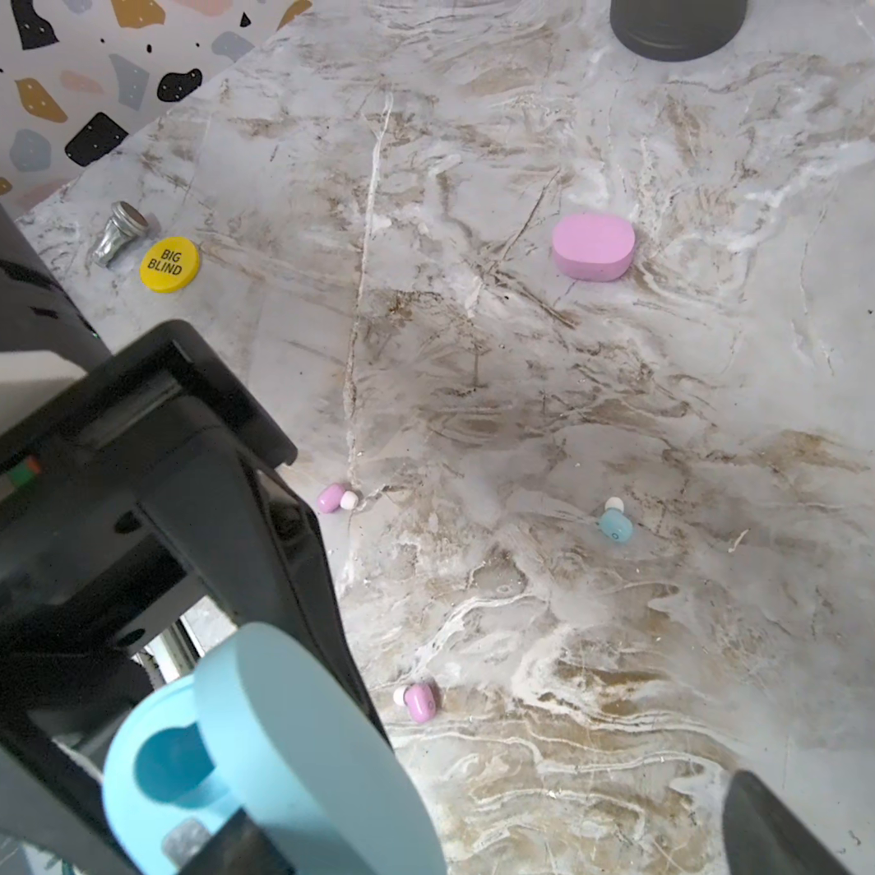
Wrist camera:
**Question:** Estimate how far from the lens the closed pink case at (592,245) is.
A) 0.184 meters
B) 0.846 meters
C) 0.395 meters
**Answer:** C)

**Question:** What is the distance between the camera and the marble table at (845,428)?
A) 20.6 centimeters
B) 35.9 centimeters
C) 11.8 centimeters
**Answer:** B)

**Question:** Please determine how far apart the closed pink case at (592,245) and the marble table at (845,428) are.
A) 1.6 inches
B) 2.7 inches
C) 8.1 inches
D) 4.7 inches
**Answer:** C)

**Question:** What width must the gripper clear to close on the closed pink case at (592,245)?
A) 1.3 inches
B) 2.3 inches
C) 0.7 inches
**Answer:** B)

